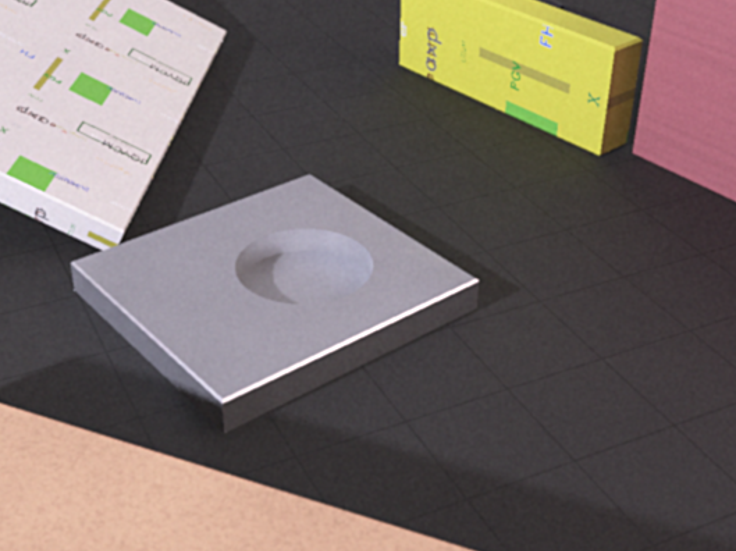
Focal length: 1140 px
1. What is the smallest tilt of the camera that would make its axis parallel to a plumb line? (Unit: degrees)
about 56°
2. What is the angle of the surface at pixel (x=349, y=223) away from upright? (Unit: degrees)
about 90°
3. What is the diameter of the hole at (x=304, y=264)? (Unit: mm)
about 33 mm
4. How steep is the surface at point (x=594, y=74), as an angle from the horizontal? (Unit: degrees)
about 90°
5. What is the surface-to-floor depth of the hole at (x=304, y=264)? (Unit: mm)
about 6 mm
